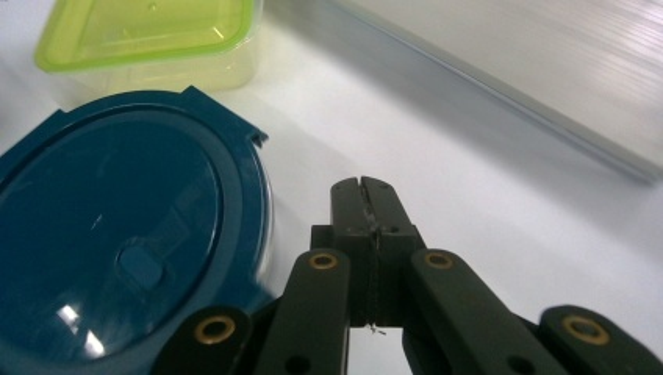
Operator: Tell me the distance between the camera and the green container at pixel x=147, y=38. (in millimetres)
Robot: 223 millimetres
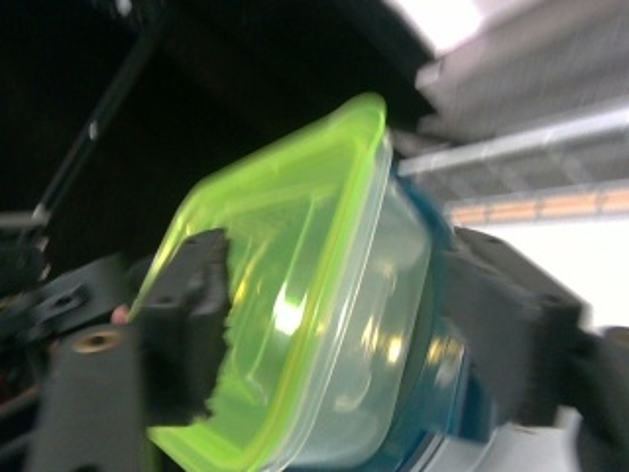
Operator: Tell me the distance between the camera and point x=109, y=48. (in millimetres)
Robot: 1054 millimetres
